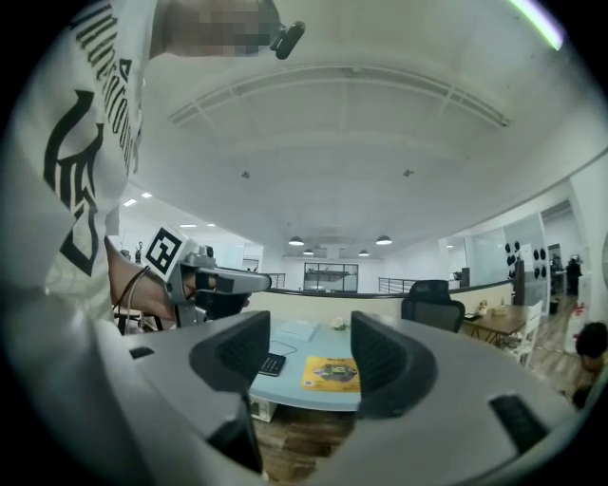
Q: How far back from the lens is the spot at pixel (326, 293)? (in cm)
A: The camera is 119.9 centimetres from the spot at pixel (326, 293).
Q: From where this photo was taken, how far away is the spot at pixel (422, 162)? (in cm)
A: That's 246.9 centimetres.
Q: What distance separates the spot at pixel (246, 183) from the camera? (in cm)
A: Close to 341.2 centimetres.
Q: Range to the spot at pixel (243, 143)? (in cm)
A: 240.4 centimetres or so.
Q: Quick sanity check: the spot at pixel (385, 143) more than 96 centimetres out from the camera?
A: yes
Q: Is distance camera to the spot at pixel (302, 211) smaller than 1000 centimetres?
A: yes
